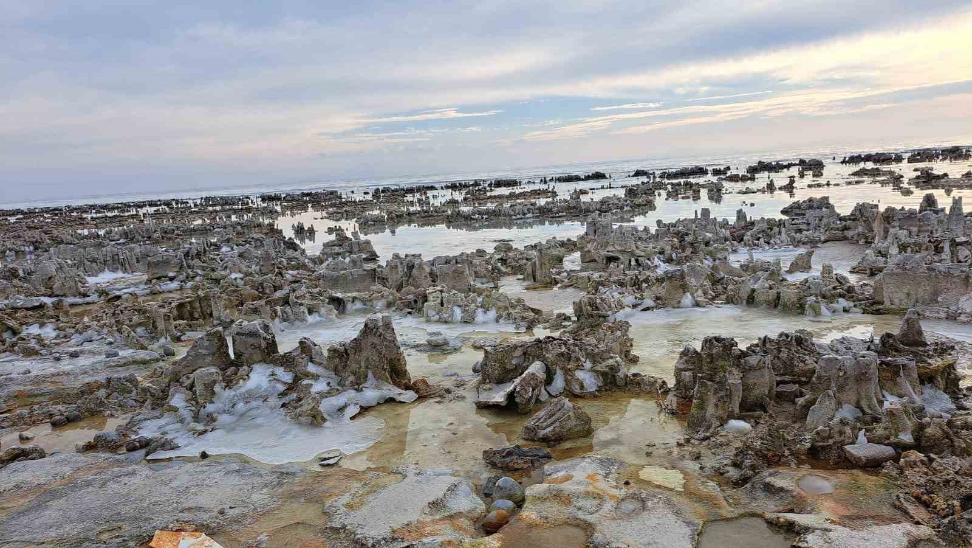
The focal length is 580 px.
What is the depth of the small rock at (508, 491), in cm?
475.2
